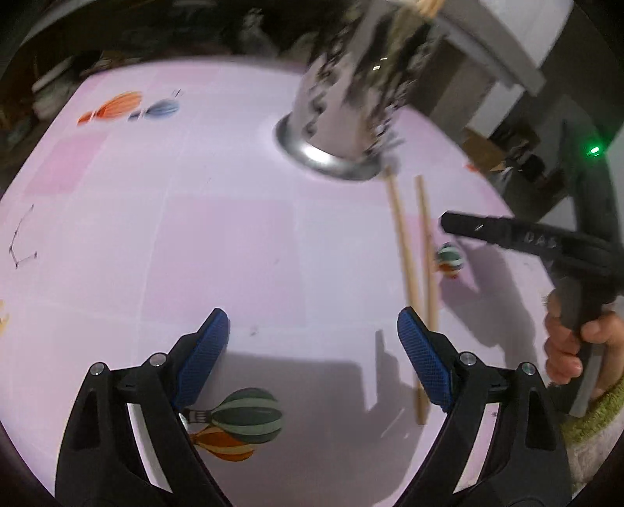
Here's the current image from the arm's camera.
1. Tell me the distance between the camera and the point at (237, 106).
23 centimetres
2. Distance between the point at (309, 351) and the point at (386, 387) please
6 centimetres
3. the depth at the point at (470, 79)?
35 centimetres
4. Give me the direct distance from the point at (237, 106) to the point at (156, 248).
20 centimetres
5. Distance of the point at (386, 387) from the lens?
13 centimetres
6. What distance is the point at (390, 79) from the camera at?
14 centimetres
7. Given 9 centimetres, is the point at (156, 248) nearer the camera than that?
No
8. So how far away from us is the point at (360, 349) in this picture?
14 centimetres
